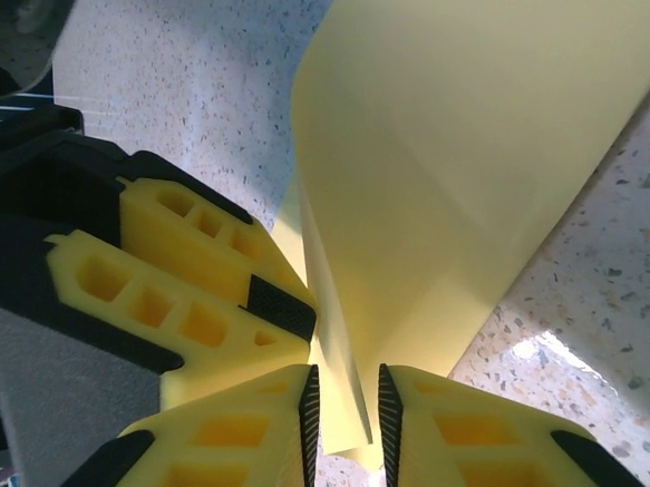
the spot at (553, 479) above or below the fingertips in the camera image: below
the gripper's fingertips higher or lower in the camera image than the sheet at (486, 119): lower
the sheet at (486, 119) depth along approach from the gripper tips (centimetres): 4.2
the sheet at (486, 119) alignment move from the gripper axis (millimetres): 35 to the right and 47 up
